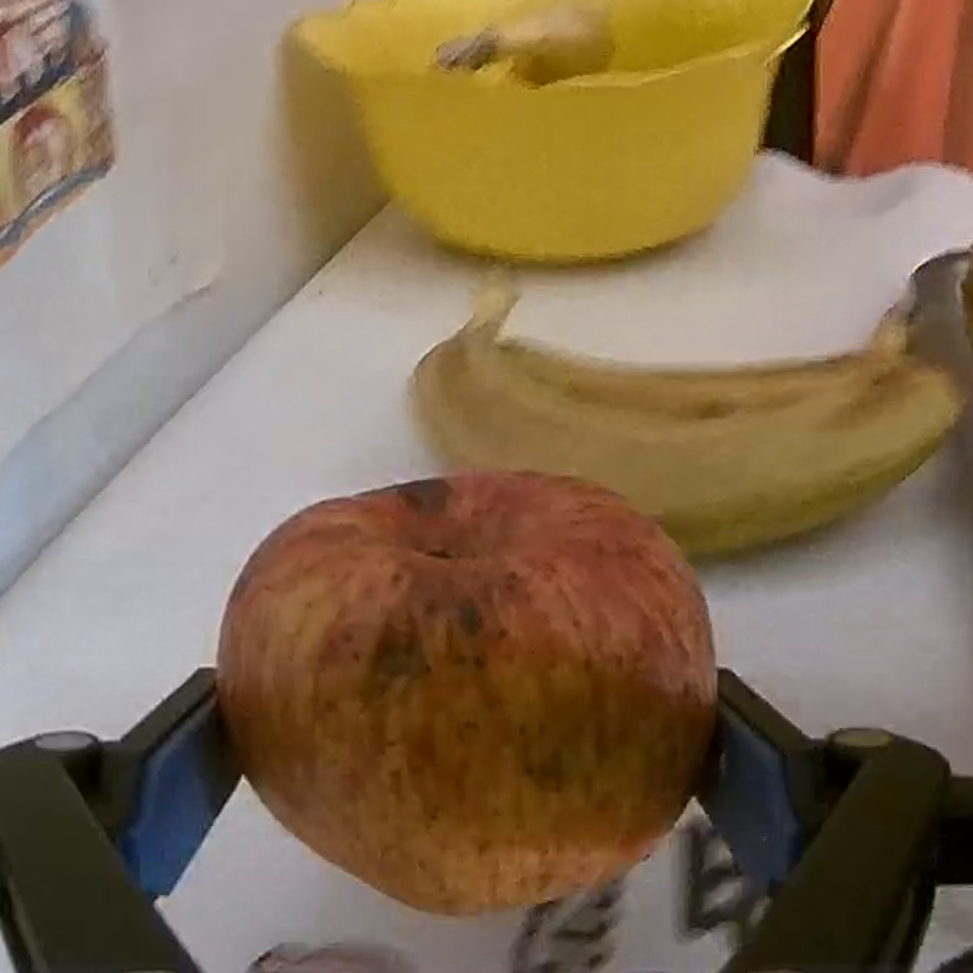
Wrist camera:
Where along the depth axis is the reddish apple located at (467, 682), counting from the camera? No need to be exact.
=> 11 centimetres
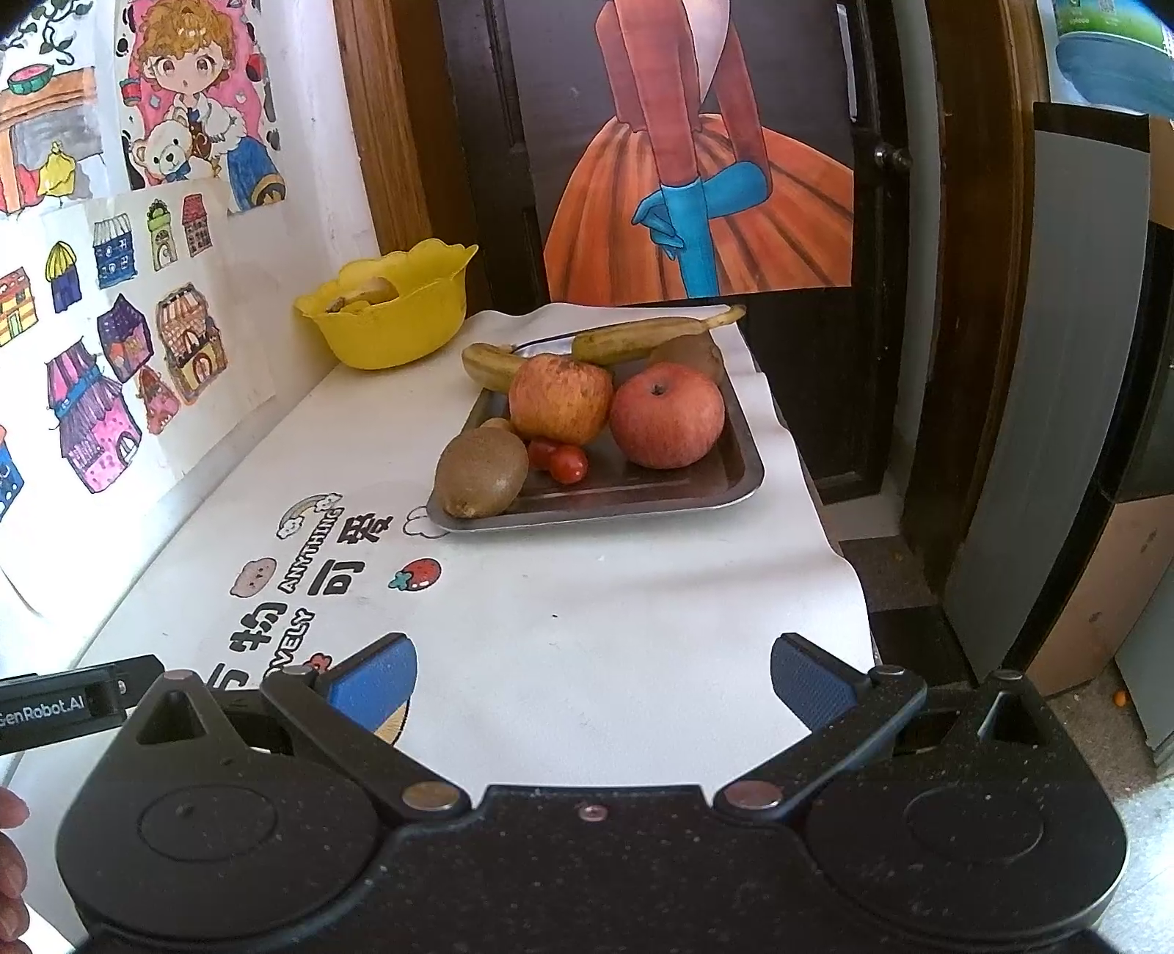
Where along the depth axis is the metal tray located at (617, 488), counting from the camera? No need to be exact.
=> 34 centimetres
